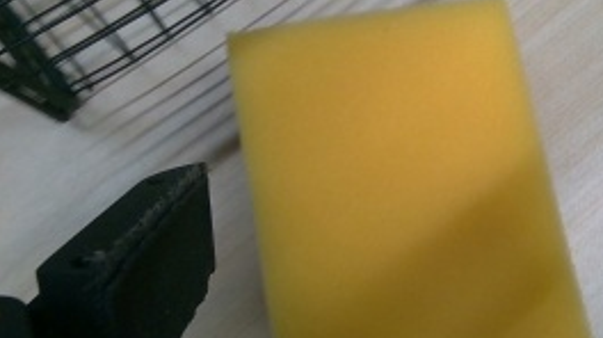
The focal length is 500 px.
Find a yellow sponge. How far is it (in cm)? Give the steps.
Position in the image: (428, 314)
Endpoints: (262, 255), (553, 209)
Apparent span = sqrt((553 - 262)^2 + (255 - 209)^2) = 295 px
Actual span: about 6.8 cm
Depth = focal length * actual span / apparent span = 500 * 6.8 / 295 = 11.5 cm
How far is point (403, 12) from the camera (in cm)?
12.1
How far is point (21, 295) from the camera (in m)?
0.130
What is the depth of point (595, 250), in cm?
14.6
